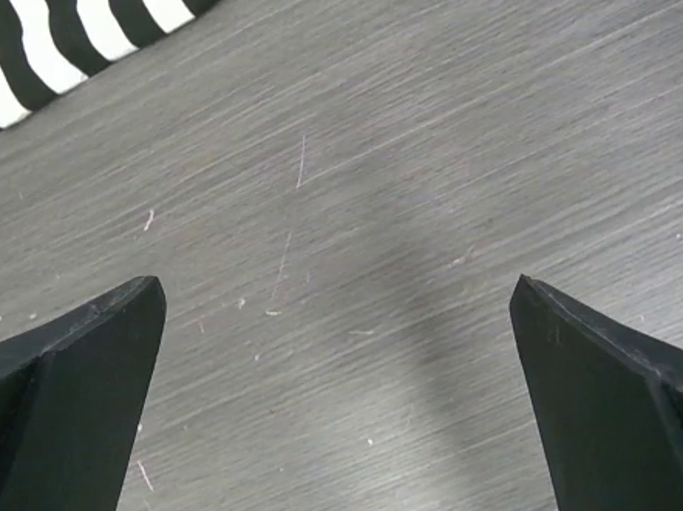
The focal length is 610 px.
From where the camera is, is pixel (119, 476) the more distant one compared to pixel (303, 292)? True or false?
false
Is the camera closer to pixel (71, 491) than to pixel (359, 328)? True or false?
true
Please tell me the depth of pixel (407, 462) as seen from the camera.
30.0 centimeters
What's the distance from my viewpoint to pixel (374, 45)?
32.2 centimeters
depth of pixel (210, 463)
32.0 centimeters
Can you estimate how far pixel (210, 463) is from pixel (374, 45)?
23.7 centimeters
